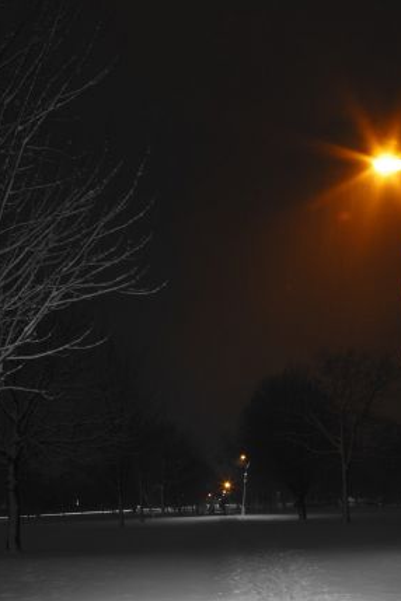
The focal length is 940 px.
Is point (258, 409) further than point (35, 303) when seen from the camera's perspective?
Yes

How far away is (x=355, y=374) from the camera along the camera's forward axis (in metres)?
55.6

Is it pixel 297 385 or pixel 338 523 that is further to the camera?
pixel 297 385

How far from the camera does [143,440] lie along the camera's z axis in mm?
72294

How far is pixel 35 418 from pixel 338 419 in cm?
2493

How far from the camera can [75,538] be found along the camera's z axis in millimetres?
46020

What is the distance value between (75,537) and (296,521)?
21259mm

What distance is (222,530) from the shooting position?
53301 millimetres

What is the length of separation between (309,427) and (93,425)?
100ft

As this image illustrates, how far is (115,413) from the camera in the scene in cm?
3746

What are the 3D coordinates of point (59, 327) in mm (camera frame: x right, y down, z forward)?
(-5467, 1054, 36764)

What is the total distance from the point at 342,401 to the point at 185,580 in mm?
35771

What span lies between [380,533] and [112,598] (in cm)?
2635

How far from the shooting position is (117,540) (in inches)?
1702

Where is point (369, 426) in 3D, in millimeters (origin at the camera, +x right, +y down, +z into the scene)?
(10315, 7709, 56836)

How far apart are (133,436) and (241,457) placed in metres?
26.9

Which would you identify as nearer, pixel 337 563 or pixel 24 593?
pixel 24 593

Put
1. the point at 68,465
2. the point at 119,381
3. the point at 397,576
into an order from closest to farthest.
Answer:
the point at 397,576, the point at 68,465, the point at 119,381

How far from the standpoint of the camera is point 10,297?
17.8 m

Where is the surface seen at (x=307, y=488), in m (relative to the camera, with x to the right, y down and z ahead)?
(7.85, 13.76, 68.02)

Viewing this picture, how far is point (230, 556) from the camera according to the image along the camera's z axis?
95.1 ft

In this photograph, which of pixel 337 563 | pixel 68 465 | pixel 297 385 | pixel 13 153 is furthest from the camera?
pixel 297 385

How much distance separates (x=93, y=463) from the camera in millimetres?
40827
